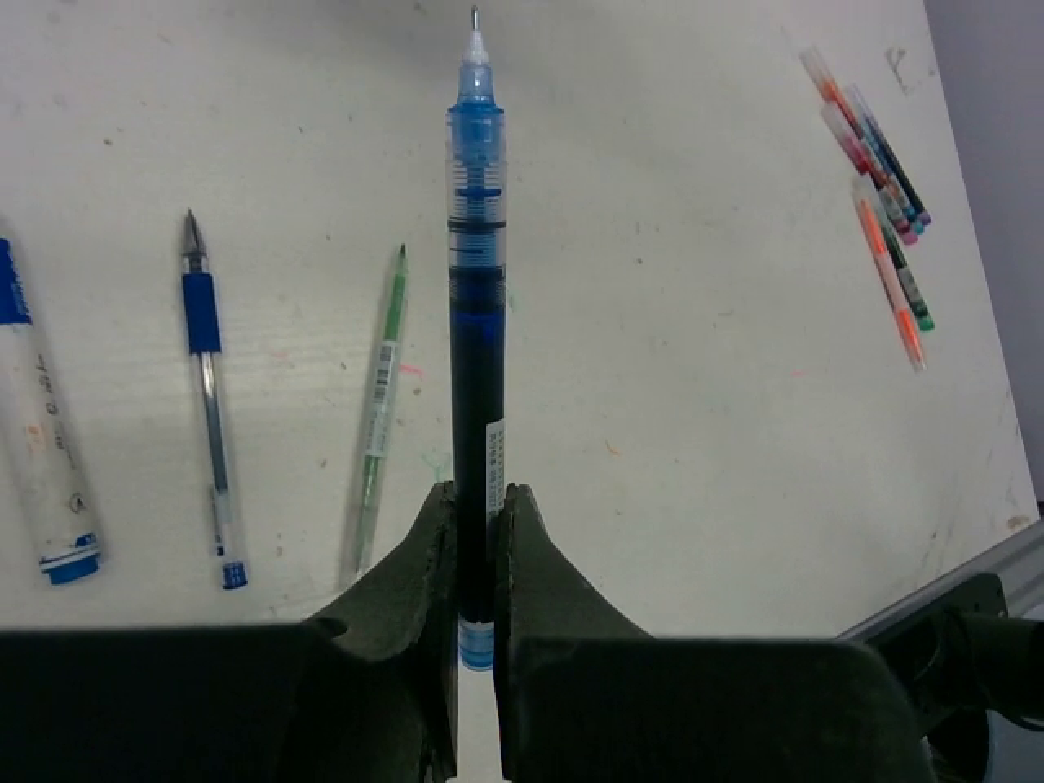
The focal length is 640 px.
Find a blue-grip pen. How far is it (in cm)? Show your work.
Pixel: (206, 392)
Endpoints: (189, 211), (232, 588)
Apparent span = sqrt((232 - 189)^2 + (588 - 211)^2) = 379 px
Physical span ≈ 13.9 cm
Distance = focal length * physical span / apparent span = 640 * 13.9 / 379 = 23.5 cm
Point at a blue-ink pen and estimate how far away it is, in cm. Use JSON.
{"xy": [473, 327], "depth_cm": 10.6}
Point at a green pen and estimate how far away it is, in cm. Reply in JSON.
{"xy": [379, 408], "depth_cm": 26.4}
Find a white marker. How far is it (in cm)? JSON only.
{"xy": [41, 441], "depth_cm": 19.1}
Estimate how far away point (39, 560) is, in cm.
19.0
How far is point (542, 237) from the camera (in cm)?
32.5
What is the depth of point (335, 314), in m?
0.260
